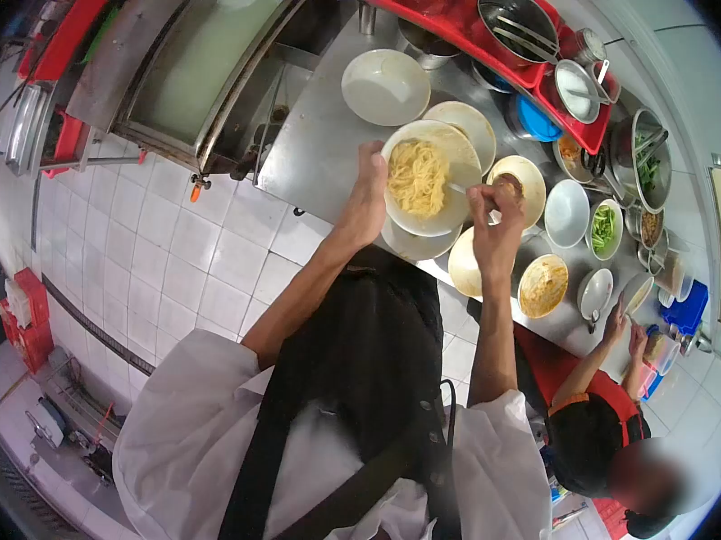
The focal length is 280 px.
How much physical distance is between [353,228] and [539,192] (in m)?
0.440

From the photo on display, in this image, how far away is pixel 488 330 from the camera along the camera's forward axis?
345mm

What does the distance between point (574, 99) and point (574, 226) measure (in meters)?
0.343

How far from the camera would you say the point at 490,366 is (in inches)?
13.52

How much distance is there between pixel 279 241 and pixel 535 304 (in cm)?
119.6

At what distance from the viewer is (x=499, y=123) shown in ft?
1.597

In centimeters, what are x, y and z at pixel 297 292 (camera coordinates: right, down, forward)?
(-7.8, 2.8, 33.8)

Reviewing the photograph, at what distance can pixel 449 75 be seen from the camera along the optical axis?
0.484 m

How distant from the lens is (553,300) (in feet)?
1.864

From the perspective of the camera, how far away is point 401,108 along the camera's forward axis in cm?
45.5

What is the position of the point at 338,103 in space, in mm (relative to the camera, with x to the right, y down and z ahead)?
(-41, -320, 464)

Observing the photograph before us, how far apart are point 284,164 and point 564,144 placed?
0.618 meters

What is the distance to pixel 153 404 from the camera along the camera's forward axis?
18.2 centimetres

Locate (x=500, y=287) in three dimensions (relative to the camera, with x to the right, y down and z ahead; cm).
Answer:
(17.8, 2.2, 32.2)

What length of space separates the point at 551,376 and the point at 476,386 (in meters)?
0.555

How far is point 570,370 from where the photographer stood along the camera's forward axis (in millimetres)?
646

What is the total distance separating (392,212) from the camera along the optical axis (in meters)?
0.347

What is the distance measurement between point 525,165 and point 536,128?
85mm
